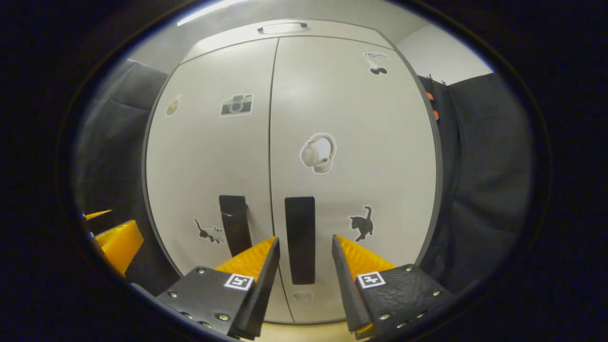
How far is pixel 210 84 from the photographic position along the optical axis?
151 mm

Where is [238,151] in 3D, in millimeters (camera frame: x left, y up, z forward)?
(72, 29, 154)

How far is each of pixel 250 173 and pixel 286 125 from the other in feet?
0.226

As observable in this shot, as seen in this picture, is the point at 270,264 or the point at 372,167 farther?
the point at 372,167

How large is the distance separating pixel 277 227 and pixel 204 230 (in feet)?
0.340

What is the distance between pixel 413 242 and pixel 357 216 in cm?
11.2

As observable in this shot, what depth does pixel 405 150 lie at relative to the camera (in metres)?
0.153

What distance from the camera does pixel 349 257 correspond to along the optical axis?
96mm

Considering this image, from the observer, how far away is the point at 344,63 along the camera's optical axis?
153 millimetres

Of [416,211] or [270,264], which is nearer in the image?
[270,264]

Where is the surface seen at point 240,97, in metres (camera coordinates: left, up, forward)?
(0.080, 0.107, 0.152)

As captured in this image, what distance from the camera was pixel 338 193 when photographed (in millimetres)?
155

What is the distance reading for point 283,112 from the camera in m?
0.153

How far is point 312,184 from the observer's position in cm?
15.4

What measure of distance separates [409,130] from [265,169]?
18.2cm

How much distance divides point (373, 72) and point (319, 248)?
27.1 cm

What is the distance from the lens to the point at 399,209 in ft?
0.507

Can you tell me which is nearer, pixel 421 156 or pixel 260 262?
pixel 260 262

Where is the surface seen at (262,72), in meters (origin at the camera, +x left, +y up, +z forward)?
(0.056, 0.153, 0.152)

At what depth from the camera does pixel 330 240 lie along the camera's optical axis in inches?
6.16

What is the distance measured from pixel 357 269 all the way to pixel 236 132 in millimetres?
184
